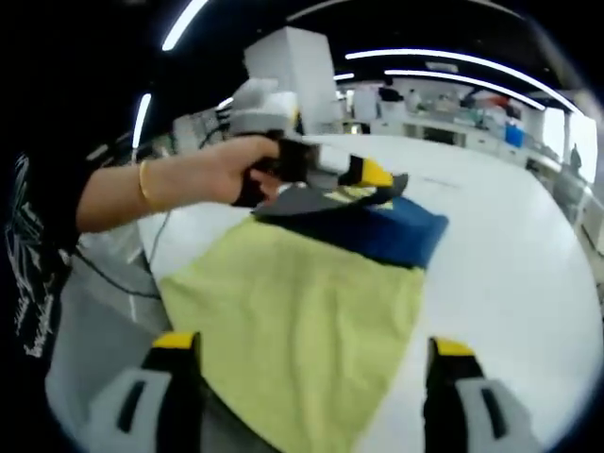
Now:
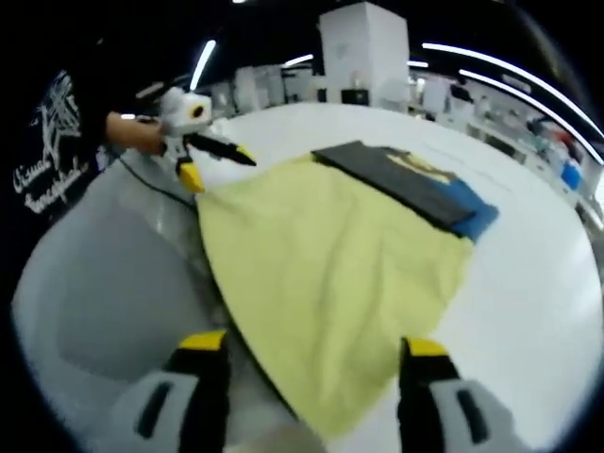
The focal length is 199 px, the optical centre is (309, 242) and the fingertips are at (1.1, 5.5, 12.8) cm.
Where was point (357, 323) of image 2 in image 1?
[327, 383]
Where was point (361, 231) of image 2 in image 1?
[313, 293]
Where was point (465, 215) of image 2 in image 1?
[413, 242]
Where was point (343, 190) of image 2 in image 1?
[287, 248]
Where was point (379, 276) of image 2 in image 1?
[338, 335]
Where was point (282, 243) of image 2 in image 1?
[244, 323]
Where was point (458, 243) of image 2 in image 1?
[409, 276]
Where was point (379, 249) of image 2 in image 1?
[333, 305]
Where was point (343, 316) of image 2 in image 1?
[314, 379]
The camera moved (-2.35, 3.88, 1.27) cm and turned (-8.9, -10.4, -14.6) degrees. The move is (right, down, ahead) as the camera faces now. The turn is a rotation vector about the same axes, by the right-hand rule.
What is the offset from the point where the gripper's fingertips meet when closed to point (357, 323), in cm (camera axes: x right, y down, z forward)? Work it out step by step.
Match in image 1: (327, 383)
Lens distortion: too large to triangulate
Depth by eye ≈ 14.0 cm
Right of the camera ≈ 3.6 cm
Down from the camera ≈ 6.2 cm
Offset = (right, down, depth) − fingertips = (3.6, 6.2, 14.0) − (1.1, 5.5, 12.8) = (2.5, 0.7, 1.2) cm
Would closing now pinch that exact spot? maybe
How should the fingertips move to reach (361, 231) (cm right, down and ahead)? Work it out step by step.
Match in image 1: (313, 293)
Lens distortion: small
Corrected for the turn = (313, 293) rotated by (8.9, 10.4, 14.6) degrees = (340, 266)
Shift in y = 266 − 231 = 35 px
Pixels from centre = 266 − 242 = 24 px
Depth = (focal length × move down − pixels from centre × move ahead) / shift = (199 × 3.88 − 24 × 1.27) / 35 = (772.12 − 30.48) / 35 = 741.64 / 35 = 21.2 cm
Right of the camera ≈ 5.7 cm
Down from the camera ≈ -1.2 cm
Offset = (right, down, depth) − fingertips = (5.7, -1.2, 21.2) − (1.1, 5.5, 12.8) = (4.6, -6.7, 8.4) cm
Would closing now pinch that exact spot? no
